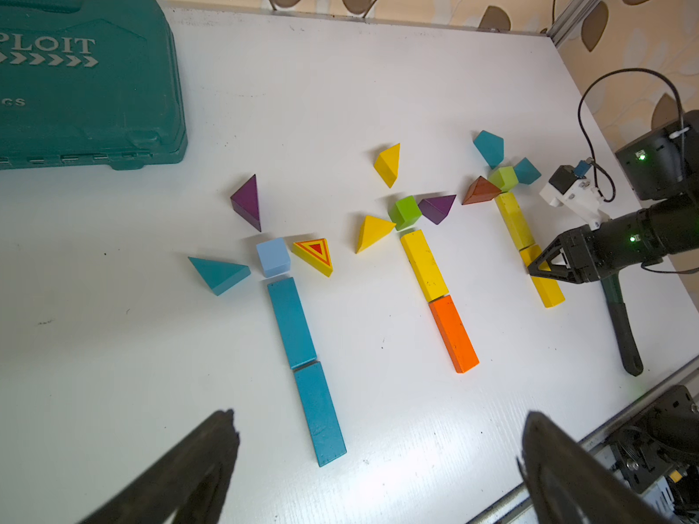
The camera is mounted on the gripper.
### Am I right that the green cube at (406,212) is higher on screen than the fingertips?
yes

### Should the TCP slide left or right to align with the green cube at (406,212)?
right

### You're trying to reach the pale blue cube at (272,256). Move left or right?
left

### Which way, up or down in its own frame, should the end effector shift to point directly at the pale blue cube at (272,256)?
down

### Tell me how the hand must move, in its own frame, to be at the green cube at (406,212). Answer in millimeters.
36 mm right, 34 mm down, 312 mm forward

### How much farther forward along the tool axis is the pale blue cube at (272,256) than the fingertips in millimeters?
223 mm

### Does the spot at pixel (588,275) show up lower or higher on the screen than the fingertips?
higher

